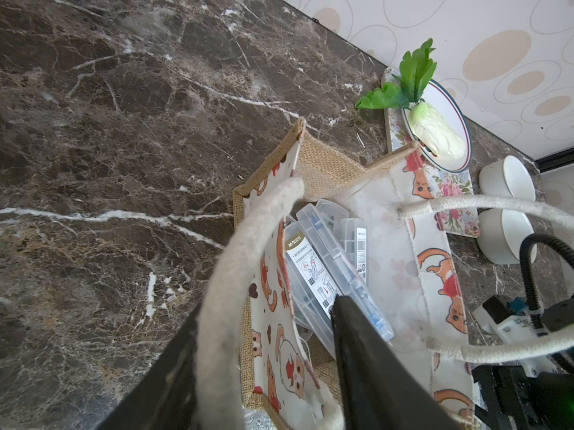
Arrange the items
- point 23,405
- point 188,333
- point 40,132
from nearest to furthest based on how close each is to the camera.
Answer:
1. point 188,333
2. point 23,405
3. point 40,132

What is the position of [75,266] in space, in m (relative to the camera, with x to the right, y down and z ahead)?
(-0.191, 0.044, 0.213)

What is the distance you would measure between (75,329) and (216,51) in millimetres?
341

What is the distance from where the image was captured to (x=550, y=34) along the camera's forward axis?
0.454m

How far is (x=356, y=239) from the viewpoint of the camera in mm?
250

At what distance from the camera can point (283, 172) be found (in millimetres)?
180

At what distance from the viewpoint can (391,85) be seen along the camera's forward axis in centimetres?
40.9

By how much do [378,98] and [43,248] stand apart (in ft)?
1.589

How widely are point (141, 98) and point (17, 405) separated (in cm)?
28.1

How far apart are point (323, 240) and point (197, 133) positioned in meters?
0.197

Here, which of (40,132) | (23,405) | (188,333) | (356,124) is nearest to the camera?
(188,333)

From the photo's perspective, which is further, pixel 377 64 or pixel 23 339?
pixel 377 64

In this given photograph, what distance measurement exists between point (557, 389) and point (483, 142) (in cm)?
50.9

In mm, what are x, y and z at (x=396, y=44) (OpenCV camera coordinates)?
(224, -327, 498)

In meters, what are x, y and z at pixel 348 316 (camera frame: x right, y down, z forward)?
(0.020, 0.031, 0.078)

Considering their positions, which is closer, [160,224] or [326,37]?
[160,224]

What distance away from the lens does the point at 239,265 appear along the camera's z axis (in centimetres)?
6.3

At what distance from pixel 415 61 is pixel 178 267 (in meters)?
0.451

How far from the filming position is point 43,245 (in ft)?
0.678

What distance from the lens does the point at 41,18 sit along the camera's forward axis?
248 millimetres

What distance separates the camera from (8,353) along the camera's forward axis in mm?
184

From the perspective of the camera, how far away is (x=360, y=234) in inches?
10.17

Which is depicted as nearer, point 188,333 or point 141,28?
point 188,333
